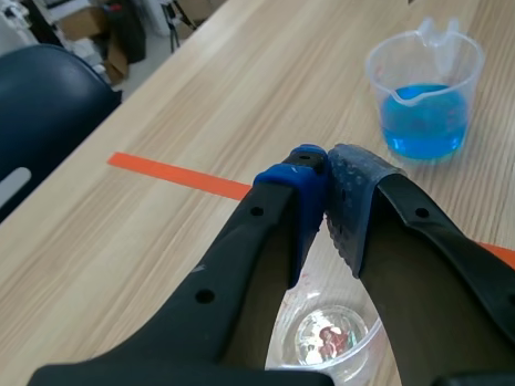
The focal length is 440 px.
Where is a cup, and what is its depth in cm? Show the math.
Pixel: (422, 71)
Opposite edges: (415, 30), (449, 152)
Apparent size = sqrt((449 - 415)^2 + (152 - 30)^2) = 127 px
Real size: about 11.2 cm
Distance = focal length * real size / apparent size = 440 * 11.2 / 127 = 38.8 cm
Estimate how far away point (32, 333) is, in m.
0.36
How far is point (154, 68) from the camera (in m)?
2.25
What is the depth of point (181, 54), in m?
0.64
